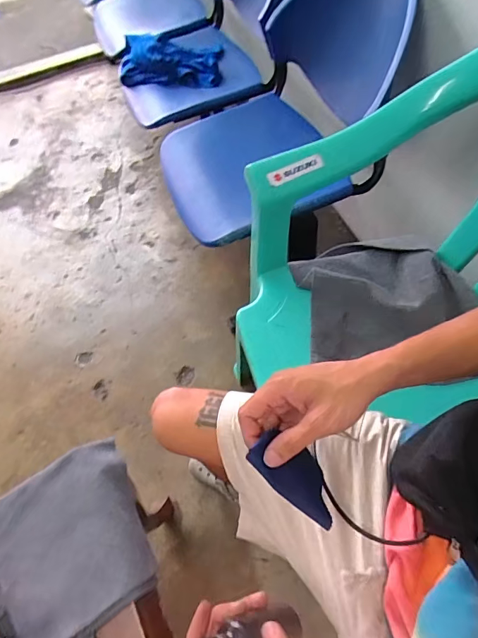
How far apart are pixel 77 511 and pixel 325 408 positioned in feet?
1.225

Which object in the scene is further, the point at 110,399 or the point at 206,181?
the point at 110,399

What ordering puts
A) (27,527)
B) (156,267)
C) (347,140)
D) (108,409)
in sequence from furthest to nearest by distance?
1. (156,267)
2. (108,409)
3. (347,140)
4. (27,527)

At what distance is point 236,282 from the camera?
1.303 metres

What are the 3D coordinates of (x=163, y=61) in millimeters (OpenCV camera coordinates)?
(-223, -766, 1224)

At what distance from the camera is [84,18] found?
2.143 meters

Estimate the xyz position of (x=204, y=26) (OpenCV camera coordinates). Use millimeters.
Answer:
(-108, -928, 1306)

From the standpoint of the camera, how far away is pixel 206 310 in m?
1.297

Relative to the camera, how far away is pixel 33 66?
2092 millimetres

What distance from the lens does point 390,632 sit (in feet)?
1.345

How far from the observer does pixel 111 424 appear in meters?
1.134

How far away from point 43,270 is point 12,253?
0.523 ft

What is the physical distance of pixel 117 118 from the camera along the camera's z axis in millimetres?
1882

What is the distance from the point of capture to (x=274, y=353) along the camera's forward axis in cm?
77.3

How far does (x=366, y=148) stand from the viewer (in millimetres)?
680

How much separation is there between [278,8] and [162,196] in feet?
2.448

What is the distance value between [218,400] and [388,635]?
31.9 cm

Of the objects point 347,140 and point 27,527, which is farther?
point 347,140

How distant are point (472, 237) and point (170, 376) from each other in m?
0.837

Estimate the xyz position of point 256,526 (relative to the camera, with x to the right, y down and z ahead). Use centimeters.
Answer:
(2.4, 27.5, 53.9)

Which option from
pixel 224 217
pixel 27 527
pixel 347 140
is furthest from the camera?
pixel 224 217

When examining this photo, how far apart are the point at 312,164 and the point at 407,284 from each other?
274 millimetres

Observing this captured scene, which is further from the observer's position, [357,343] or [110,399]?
[110,399]
